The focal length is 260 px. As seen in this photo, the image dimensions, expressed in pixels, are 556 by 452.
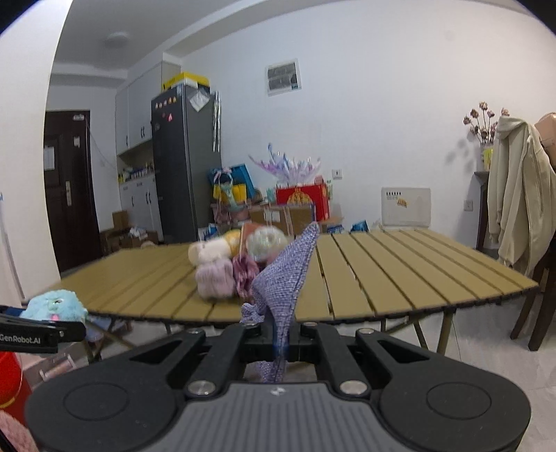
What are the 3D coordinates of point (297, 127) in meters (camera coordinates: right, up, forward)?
(0.165, 1.171, 2.248)

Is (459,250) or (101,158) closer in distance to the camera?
(459,250)

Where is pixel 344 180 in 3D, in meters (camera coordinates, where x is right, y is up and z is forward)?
(0.578, 0.630, 2.202)

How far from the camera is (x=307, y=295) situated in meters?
0.411

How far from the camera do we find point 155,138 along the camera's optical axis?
7.620ft

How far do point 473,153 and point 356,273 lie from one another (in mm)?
2053

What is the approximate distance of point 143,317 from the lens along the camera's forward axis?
37.0 cm

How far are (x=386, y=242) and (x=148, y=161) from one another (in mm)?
3336

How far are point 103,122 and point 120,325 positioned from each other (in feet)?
10.769

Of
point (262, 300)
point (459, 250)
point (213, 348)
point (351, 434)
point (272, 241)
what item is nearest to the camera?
point (351, 434)

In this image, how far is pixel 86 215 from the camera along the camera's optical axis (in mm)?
2790

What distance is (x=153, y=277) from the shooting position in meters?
0.565

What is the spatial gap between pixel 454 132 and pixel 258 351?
7.806ft

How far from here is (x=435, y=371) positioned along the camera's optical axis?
2.18 inches

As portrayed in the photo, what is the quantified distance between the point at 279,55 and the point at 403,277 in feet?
8.598

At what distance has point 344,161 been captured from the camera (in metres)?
2.155

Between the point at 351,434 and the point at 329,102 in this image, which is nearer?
the point at 351,434

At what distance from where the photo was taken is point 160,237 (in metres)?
3.003

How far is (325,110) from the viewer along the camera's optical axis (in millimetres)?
2092

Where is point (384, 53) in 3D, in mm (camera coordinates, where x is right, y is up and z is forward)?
(939, 1775, 1678)

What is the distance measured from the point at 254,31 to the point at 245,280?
2997 mm

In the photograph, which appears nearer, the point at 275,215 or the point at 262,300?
the point at 262,300

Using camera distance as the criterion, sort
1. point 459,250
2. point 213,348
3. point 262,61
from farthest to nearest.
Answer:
1. point 262,61
2. point 459,250
3. point 213,348
